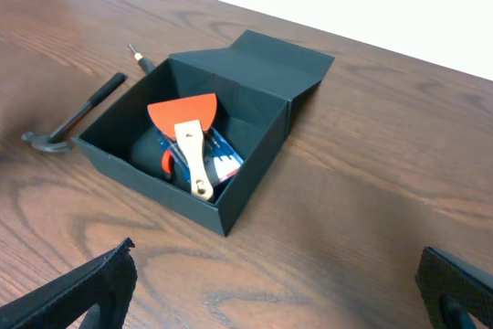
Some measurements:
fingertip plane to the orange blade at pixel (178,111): 13.0 in
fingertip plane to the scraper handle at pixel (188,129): 11.8 in
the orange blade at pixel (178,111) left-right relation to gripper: left
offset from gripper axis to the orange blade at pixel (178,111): left: 5.3 in, down: 1.3 in
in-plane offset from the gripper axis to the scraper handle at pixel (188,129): left: 4.5 in, down: 2.0 in
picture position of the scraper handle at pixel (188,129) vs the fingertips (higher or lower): higher
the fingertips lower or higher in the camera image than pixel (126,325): higher
